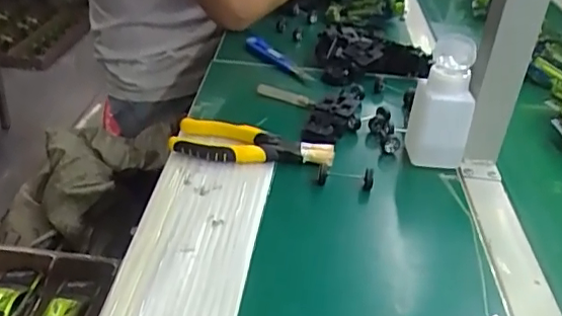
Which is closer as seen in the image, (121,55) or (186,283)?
(186,283)

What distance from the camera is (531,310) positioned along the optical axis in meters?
0.47

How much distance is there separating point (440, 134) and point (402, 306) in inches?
8.28

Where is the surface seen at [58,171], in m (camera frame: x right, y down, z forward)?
(-0.331, 0.020, 0.859)

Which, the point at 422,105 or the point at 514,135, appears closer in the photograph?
the point at 422,105

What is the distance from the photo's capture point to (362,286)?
1.558 feet

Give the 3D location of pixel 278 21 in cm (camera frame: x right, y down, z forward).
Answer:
(-0.3, -23.2, 98.2)

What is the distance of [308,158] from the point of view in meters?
0.60

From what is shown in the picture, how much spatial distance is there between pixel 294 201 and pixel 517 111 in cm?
41.3

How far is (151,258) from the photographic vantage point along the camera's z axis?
45.0 cm

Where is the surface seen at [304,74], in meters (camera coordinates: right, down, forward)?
(0.032, -0.114, 0.790)

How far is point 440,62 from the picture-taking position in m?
0.57

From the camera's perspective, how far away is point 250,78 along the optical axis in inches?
30.56

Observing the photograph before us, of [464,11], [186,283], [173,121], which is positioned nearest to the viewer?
[186,283]

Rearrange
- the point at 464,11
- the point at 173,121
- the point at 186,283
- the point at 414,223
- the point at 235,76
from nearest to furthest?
the point at 186,283 → the point at 414,223 → the point at 235,76 → the point at 173,121 → the point at 464,11

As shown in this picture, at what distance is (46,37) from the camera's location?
2718mm

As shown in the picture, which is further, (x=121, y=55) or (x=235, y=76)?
(x=121, y=55)

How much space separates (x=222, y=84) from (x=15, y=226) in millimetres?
379

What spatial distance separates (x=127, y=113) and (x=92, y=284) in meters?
0.48

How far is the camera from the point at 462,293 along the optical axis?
1.471ft

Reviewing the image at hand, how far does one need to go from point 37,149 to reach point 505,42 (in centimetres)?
201.9

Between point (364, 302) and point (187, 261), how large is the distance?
0.14 m

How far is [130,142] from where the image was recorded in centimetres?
97.2
